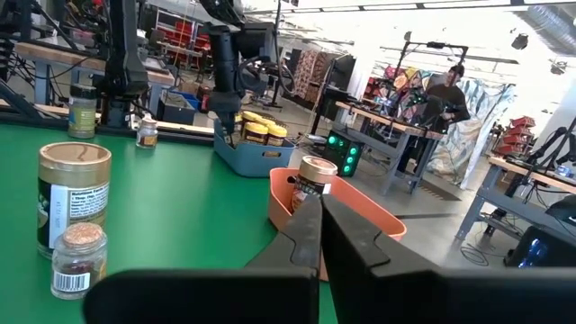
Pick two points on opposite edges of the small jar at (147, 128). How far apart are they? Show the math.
Physical span ≈ 7.0 cm
Edges: (145, 148), (149, 117)
Span in the image = √((149 - 145)² + (148 - 117)²) = 31 px
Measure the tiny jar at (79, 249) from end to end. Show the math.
Physical span ≈ 6.7 cm
Edges: (77, 298), (81, 222)
Span in the image = √((81 - 77)² + (298 - 222)²) = 76 px
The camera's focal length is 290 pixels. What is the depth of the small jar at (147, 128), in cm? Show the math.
Depth = focal length · physical span / span in the image = 290 · 7.0 / 31 = 65.5 cm
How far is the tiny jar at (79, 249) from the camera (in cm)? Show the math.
Depth = focal length · physical span / span in the image = 290 · 6.7 / 76 = 25.6 cm
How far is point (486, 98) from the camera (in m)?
4.38
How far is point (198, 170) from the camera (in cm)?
63.0
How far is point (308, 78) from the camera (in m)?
4.88
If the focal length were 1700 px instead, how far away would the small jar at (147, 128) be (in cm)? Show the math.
Depth = focal length · physical span / span in the image = 1700 · 7.0 / 31 = 383.9 cm
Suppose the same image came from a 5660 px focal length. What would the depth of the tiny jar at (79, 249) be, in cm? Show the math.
Depth = focal length · physical span / span in the image = 5660 · 6.7 / 76 = 499.0 cm
